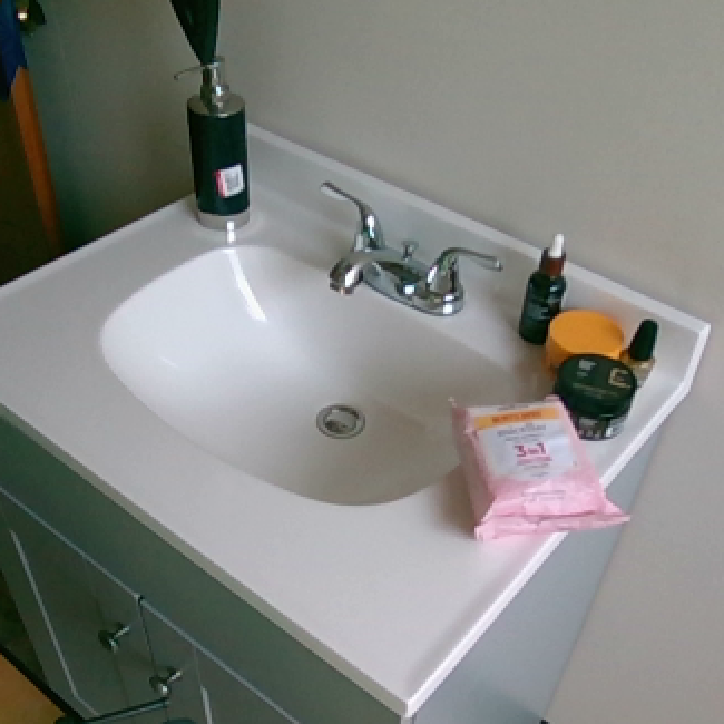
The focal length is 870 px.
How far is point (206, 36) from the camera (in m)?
0.862
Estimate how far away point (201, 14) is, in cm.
84.2
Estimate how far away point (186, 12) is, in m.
0.848
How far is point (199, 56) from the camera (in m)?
0.874
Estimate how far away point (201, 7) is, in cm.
83.7
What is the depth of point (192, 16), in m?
0.848
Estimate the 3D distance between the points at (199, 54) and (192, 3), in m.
0.048
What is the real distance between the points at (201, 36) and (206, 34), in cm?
0.6
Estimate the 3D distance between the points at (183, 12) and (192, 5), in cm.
1.4
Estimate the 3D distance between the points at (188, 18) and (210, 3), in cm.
2.6
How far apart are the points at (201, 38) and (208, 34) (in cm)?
1.0
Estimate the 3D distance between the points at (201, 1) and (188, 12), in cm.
2.2
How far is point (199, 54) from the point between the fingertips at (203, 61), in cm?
1.6
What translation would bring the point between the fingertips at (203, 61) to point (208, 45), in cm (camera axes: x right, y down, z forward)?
0.7, -0.8, -1.7
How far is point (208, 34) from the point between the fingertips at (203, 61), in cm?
3.0
